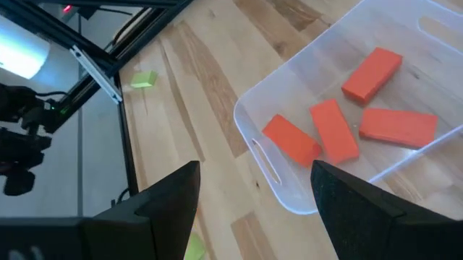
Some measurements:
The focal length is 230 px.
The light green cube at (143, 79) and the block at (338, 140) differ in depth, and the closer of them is the block.
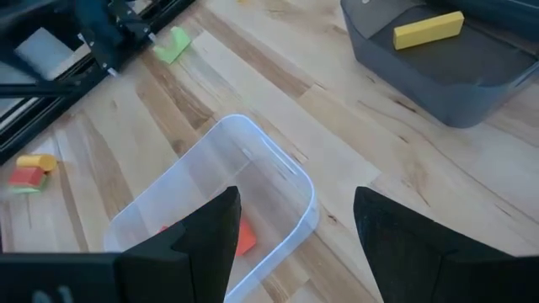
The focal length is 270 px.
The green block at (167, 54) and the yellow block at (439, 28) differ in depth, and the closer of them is the yellow block.
